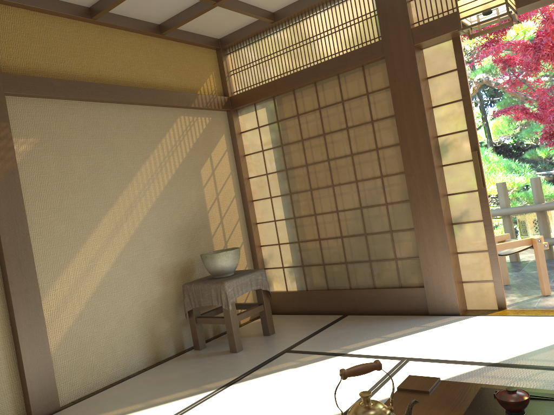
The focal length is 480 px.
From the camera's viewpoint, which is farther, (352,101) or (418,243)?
(352,101)

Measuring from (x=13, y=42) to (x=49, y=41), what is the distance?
0.92ft

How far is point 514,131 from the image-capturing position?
9.10m

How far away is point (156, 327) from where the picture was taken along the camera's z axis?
13.5ft

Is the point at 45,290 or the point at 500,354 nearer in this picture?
the point at 500,354

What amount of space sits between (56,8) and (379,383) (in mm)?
3552

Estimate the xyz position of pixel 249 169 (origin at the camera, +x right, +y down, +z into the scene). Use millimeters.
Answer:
(-296, -407, 5191)

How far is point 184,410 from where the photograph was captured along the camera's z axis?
2.92 m

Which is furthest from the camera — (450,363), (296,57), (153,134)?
(296,57)

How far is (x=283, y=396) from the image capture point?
9.42ft

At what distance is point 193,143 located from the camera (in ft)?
15.5

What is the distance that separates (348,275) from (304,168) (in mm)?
1126

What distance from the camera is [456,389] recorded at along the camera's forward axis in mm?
1795

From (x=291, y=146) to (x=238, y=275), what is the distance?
148 cm

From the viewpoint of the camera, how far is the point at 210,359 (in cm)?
387

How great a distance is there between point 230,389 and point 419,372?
120 cm

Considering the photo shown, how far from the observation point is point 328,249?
470 centimetres

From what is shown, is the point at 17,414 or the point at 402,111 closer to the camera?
the point at 17,414

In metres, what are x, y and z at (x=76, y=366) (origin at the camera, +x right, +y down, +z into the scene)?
(-1.47, 1.17, 3.51)

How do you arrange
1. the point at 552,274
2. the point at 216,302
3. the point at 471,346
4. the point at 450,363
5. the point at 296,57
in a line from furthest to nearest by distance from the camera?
the point at 552,274 → the point at 296,57 → the point at 216,302 → the point at 471,346 → the point at 450,363

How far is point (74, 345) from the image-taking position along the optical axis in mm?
3523

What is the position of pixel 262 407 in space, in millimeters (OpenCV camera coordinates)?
(-82, 1153, 2760)

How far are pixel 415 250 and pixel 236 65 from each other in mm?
2691
